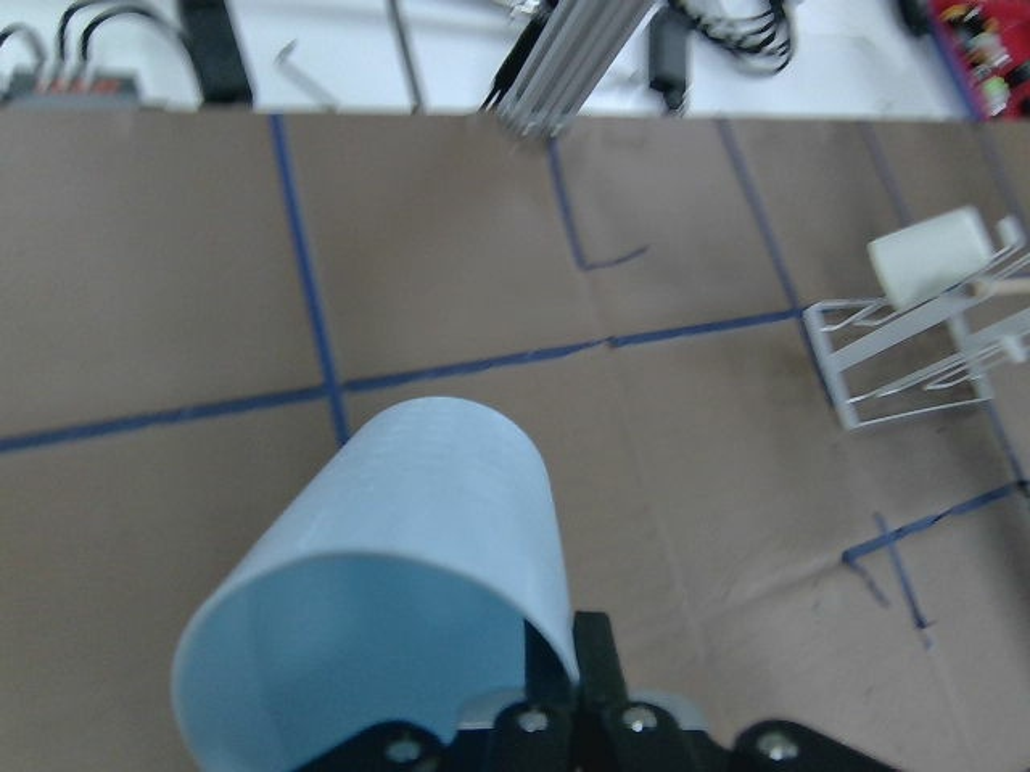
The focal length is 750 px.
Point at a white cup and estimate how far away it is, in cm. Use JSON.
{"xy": [380, 603], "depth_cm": 19.9}
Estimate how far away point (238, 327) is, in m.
0.536
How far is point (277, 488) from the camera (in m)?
0.507
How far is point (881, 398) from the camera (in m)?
0.781
